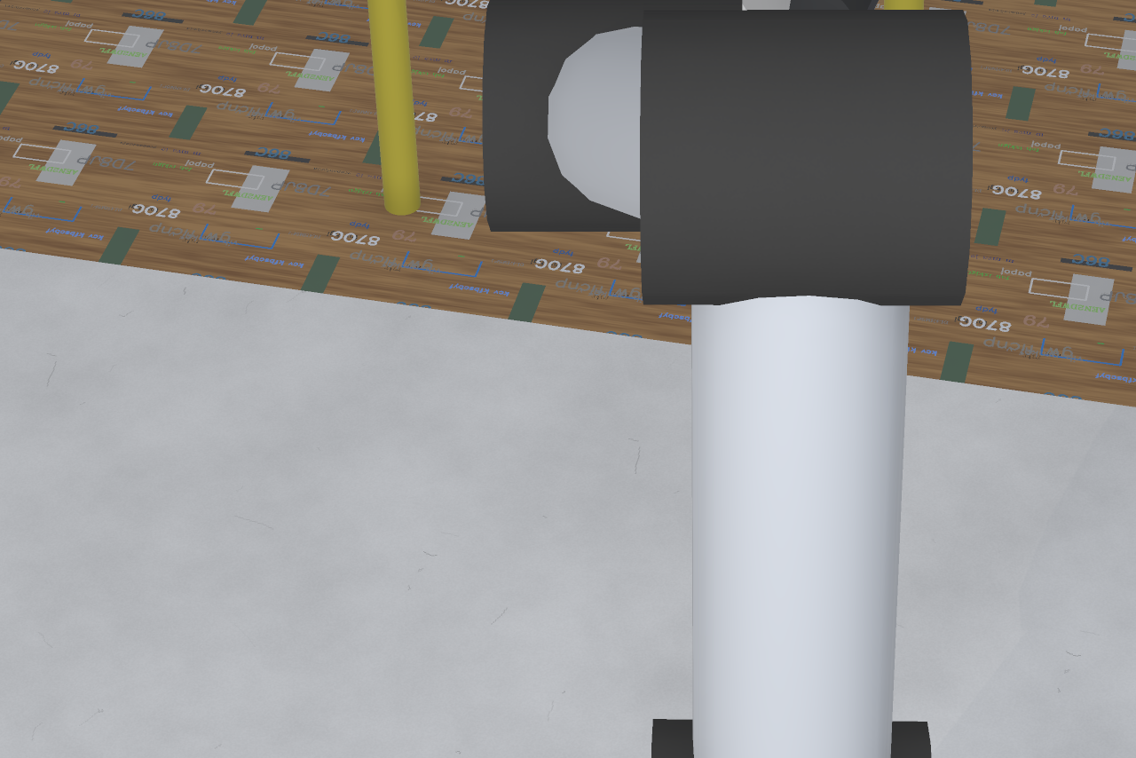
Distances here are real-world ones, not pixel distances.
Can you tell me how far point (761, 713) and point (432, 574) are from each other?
1.055 feet

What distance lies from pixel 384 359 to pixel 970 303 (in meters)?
1.22

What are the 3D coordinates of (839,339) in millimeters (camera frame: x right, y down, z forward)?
(66, -10, 802)

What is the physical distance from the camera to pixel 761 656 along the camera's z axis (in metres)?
0.86

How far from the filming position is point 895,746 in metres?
0.91

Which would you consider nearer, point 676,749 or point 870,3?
point 676,749

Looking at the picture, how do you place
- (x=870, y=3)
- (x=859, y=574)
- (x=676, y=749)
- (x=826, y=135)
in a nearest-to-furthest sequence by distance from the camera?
(x=826, y=135) → (x=859, y=574) → (x=676, y=749) → (x=870, y=3)

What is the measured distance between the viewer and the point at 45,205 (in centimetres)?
254.8

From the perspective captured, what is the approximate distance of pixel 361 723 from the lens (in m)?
1.12

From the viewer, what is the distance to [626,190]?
893mm

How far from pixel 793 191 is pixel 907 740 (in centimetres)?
21.0

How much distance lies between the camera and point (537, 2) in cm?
100.6

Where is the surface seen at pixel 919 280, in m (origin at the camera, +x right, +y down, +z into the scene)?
(0.084, -0.023, 0.783)

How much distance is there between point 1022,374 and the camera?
2.37 meters

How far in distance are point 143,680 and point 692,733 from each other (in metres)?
0.28

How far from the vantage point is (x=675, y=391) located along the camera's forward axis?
1.25 meters

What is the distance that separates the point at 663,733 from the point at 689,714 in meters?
0.20

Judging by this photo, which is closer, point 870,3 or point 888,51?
point 888,51

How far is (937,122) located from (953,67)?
0.049 feet

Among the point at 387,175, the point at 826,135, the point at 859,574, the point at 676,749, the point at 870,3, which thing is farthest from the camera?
the point at 387,175

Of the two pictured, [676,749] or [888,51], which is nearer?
[888,51]

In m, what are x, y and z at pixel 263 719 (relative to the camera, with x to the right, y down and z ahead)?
(-0.104, 0.116, 1.125)

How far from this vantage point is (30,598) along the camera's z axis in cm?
117.2
